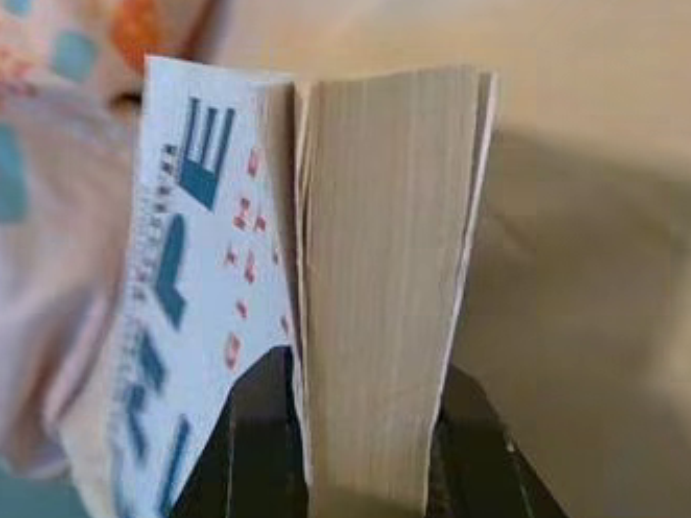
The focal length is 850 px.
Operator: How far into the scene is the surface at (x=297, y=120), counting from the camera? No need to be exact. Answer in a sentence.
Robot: The distance from the camera to the surface at (x=297, y=120) comes out to 8 cm.
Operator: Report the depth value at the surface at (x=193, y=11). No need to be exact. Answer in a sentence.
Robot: As far as I can tell, the surface at (x=193, y=11) is 37 cm from the camera.
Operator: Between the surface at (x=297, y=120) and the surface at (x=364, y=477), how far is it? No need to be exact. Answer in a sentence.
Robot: The segment joining the surface at (x=364, y=477) and the surface at (x=297, y=120) has a length of 3 cm.
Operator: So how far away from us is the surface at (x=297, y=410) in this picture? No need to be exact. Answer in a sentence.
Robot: In this image, the depth of the surface at (x=297, y=410) is roughly 8 cm.
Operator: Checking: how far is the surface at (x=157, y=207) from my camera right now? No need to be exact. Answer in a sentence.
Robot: The picture puts the surface at (x=157, y=207) at a depth of 21 cm.
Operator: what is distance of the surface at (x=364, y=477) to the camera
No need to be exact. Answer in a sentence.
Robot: The range from the camera to the surface at (x=364, y=477) is 8 cm.
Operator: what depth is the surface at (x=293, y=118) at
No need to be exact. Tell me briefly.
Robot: The surface at (x=293, y=118) is at a depth of 8 cm.
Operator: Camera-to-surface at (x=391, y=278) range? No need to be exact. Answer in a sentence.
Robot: Along the camera's viewing axis, the surface at (x=391, y=278) is 8 cm out.
